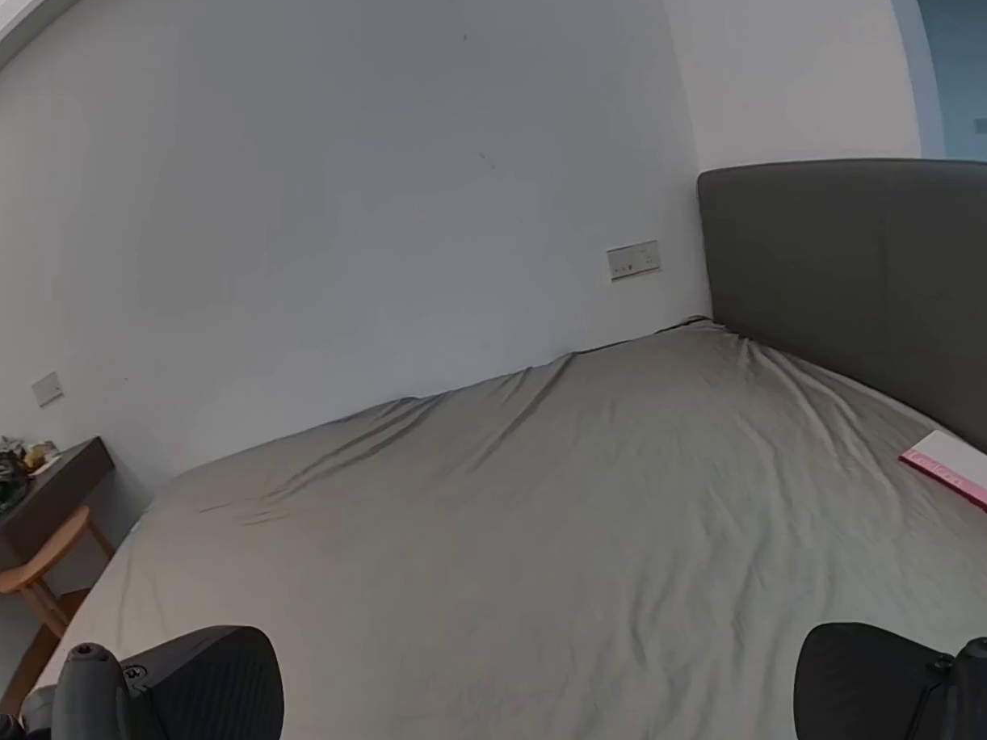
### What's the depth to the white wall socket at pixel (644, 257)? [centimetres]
140.5 cm.

